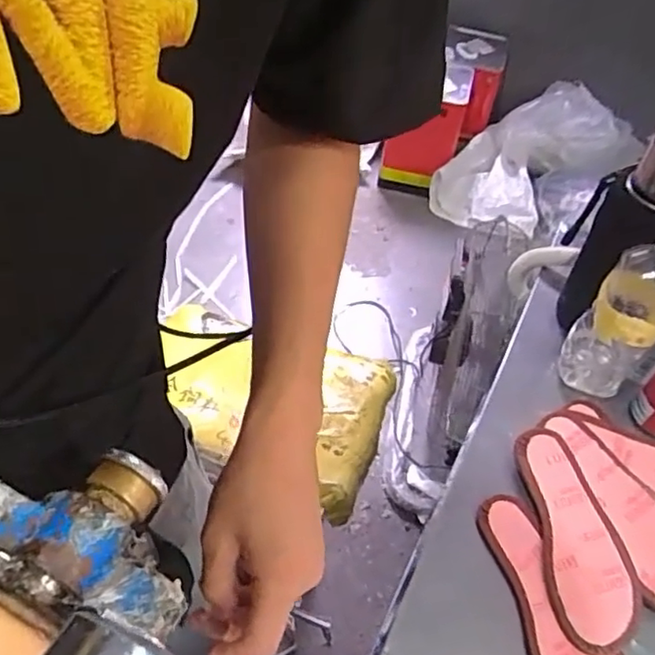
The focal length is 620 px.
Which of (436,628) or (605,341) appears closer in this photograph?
(436,628)

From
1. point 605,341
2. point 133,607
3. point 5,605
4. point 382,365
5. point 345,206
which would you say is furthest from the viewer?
point 382,365

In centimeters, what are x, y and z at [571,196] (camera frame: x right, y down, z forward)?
(75.3, -39.1, 197.3)

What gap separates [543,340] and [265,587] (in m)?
0.584

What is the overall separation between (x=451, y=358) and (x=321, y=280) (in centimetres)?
87.1

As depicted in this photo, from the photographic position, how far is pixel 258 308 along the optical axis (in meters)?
0.405

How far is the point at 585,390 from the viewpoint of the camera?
700mm

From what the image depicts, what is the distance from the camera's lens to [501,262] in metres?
1.387

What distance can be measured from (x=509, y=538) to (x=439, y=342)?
29.14 inches

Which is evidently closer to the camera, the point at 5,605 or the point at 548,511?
the point at 5,605

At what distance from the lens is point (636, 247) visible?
0.628 metres

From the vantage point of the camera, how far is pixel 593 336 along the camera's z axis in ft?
2.194

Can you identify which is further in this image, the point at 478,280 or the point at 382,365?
the point at 478,280

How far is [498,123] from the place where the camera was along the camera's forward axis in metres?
2.158

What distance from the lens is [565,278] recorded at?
79.4 centimetres

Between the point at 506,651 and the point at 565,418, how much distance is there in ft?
0.809

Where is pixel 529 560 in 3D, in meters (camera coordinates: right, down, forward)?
(0.188, 0.219, 0.558)

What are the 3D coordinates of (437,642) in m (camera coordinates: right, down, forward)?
(0.096, 0.275, 0.512)

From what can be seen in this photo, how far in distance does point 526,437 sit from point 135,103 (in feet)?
1.715

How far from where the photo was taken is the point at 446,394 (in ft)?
3.955

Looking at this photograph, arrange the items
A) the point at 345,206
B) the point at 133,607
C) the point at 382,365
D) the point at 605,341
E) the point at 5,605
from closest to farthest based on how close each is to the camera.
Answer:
1. the point at 5,605
2. the point at 133,607
3. the point at 345,206
4. the point at 605,341
5. the point at 382,365

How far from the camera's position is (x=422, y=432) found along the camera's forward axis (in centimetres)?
148.5

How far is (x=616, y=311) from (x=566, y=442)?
139mm
